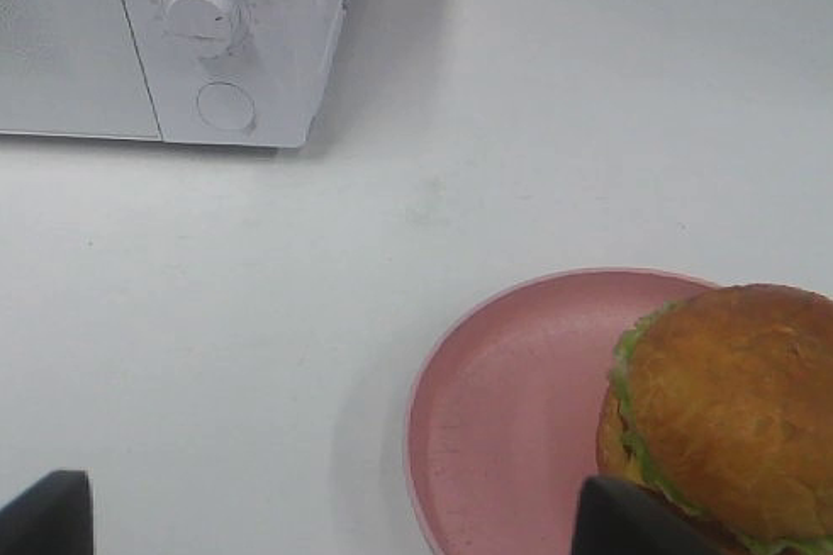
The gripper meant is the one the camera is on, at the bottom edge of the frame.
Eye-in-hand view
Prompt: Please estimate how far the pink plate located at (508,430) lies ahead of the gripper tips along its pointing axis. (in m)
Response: about 0.247 m

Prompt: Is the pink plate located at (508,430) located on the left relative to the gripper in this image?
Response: no

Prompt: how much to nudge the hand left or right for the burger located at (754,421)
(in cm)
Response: right: 14.3 cm

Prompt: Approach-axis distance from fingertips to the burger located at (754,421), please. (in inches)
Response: about 6.0 in

